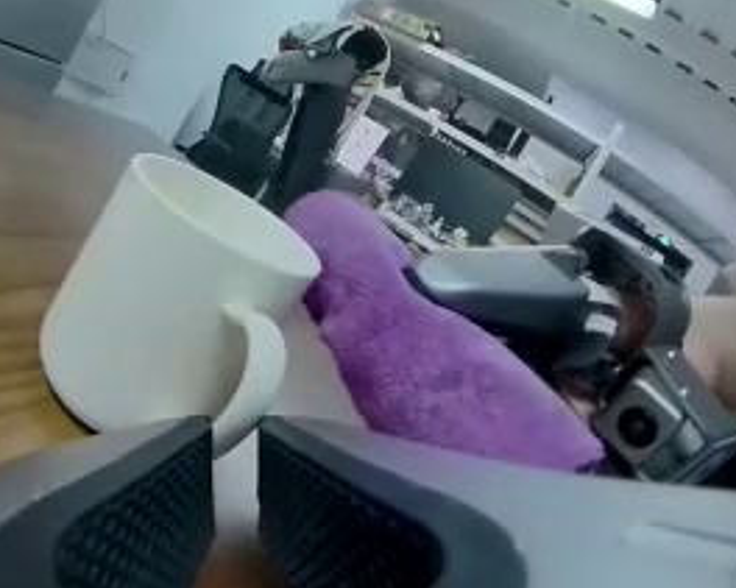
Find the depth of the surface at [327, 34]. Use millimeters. Approximately 1121 mm.
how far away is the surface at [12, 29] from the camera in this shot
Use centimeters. Approximately 70.6 cm.
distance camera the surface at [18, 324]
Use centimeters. Approximately 14.2 cm.
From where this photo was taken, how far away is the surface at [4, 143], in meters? Approximately 0.239 m.
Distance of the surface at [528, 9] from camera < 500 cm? Yes.
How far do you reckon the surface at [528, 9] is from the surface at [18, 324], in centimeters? Approximately 416.5 cm.
